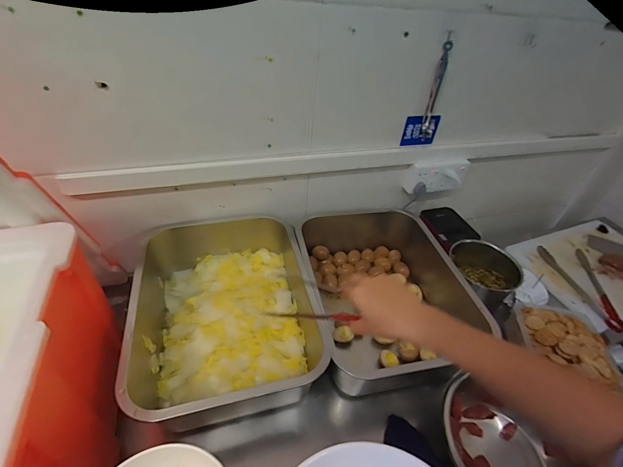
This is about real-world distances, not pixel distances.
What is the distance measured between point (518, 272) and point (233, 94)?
0.800 metres

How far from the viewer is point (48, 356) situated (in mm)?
376

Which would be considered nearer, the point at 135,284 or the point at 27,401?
the point at 27,401

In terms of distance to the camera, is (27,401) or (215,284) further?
(215,284)

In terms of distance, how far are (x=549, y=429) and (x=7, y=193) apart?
0.699 meters

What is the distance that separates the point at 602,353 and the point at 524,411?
1.517 ft

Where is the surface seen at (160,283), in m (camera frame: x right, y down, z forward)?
(-0.345, 0.114, 0.743)

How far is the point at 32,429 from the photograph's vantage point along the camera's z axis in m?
0.329

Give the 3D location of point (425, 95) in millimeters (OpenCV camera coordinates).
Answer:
(261, -317, 745)

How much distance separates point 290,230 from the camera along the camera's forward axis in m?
0.779

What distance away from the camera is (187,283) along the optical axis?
0.827 meters

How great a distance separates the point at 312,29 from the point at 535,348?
76.4 cm

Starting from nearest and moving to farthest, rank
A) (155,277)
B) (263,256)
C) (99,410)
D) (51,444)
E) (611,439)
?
1. (611,439)
2. (51,444)
3. (99,410)
4. (155,277)
5. (263,256)

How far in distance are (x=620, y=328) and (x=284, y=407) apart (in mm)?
834

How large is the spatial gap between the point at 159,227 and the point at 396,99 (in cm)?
61.7

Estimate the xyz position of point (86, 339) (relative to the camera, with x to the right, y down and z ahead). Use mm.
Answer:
(-337, 158, 486)

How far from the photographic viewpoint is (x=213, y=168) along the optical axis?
0.724 meters

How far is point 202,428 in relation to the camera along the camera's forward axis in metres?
0.590

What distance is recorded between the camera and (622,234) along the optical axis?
3.530 feet

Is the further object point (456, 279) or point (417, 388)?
point (456, 279)

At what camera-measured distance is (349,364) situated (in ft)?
2.295

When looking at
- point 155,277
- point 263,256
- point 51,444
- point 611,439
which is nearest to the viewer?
point 611,439

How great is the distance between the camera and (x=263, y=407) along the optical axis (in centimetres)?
62.9
